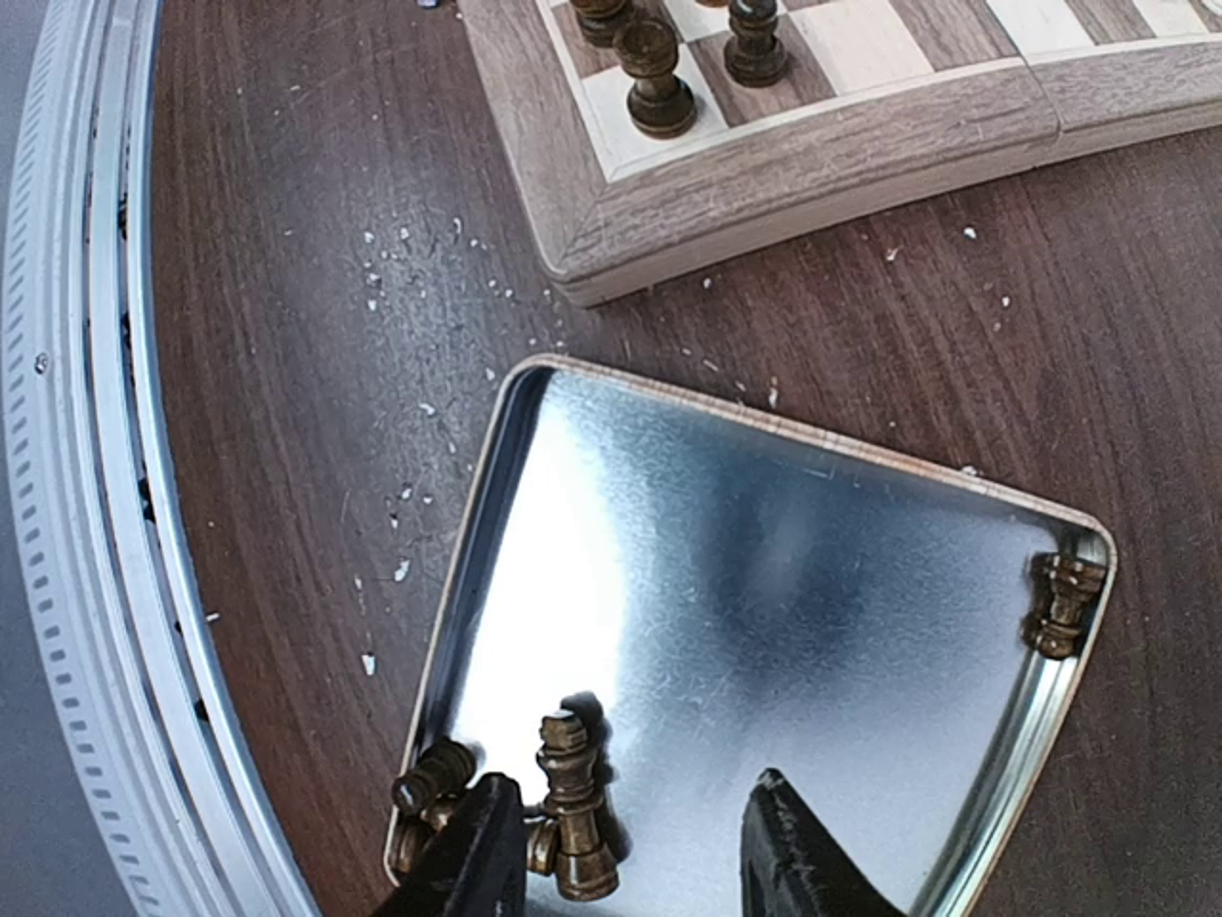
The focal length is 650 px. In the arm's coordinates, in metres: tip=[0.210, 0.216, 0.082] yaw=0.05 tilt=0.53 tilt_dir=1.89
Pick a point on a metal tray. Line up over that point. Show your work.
Metal tray: pixel (799, 600)
Going straight down, the gripper lands at: (672, 685)
Offset right in the picture ≈ 0.033 m
Offset up in the picture ≈ 0.022 m
Picture right, in the arm's axes = (cos(yaw), sin(yaw)) = (cos(0.05), sin(0.05)) = (0.999, 0.050)
Picture up, in the arm's axes = (-sin(yaw), cos(yaw)) = (-0.050, 0.999)
Move = offset right × picture right + offset up × picture up = 0.033 × (0.999, 0.050) + 0.022 × (-0.050, 0.999) = (0.032, 0.024) m
Target = tip + move = (0.210, 0.216) + (0.032, 0.024) = (0.242, 0.240) m
Length of the move = √(0.032² + 0.024²) = 0.040 m
Lined up to begin with (within 0.02 m)? 0.040 ≥ 0.02, so no
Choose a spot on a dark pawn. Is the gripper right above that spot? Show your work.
Dark pawn: pixel (757, 58)
Going straight down, the gripper lands at: (672, 685)
Offset right in the picture ≈ 0.030 m
Offset up in the picture ≈ 0.155 m
Picture right, in the arm's axes = (cos(yaw), sin(yaw)) = (cos(0.05), sin(0.05)) = (0.999, 0.050)
Picture up, in the arm's axes = (-sin(yaw), cos(yaw)) = (-0.050, 0.999)
Move = offset right × picture right + offset up × picture up = 0.030 × (0.999, 0.050) + 0.155 × (-0.050, 0.999) = (0.022, 0.156) m
Target = tip + move = (0.210, 0.216) + (0.022, 0.156) = (0.232, 0.372) m
Length of the move = √(0.022² + 0.156²) = 0.158 m
Lined up (within 0.02 m)? 0.158 ≥ 0.02, so no
